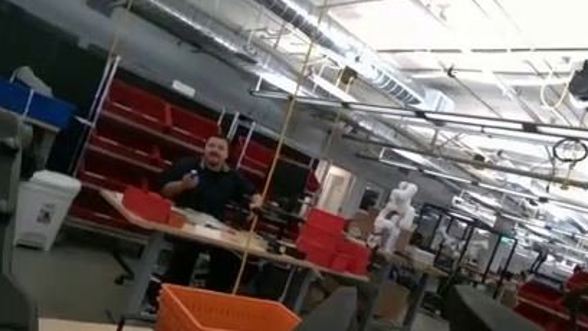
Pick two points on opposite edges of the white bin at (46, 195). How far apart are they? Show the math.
Actual size ≈ 55.3 cm
Edge pixels: (38, 247), (52, 172)
Size in pixels = √((52 - 38)² + (247 - 172)²) = 76 px
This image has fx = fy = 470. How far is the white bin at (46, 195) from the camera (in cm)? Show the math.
Depth = focal length × actual size / size in pixels = 470 × 55.3 / 76 = 342.0 cm
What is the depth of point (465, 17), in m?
3.443
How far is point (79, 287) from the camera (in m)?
3.057
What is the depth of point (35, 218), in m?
3.252
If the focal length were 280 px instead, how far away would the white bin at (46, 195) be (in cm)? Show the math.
Depth = focal length × actual size / size in pixels = 280 × 55.3 / 76 = 203.7 cm
